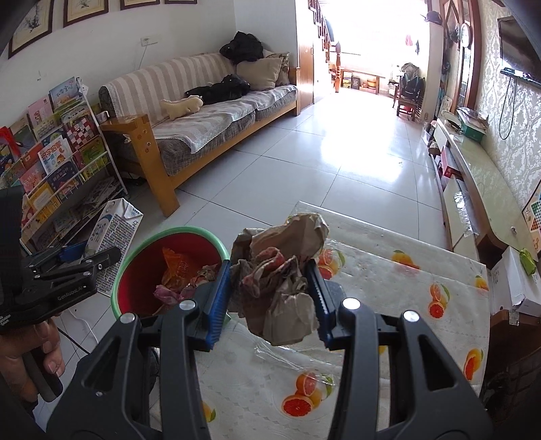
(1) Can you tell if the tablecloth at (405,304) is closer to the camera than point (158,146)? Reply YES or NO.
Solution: YES
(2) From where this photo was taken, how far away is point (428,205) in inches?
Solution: 42.6
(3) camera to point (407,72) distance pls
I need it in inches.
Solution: 81.6
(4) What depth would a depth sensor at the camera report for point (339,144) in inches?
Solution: 66.2
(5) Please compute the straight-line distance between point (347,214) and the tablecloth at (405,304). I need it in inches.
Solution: 32.4
